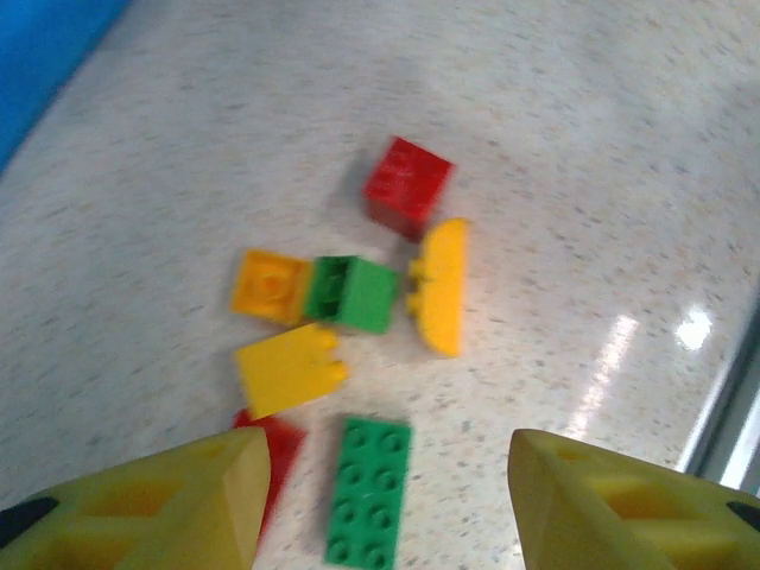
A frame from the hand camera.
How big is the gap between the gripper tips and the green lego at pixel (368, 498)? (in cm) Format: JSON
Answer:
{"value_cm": 12.8}
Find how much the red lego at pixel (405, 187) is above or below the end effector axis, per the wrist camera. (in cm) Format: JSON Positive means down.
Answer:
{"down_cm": -1.8}
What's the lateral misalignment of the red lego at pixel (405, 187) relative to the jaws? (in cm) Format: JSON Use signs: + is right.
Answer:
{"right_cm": 0.8}
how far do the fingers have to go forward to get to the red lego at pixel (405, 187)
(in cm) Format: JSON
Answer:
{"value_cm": 13.7}
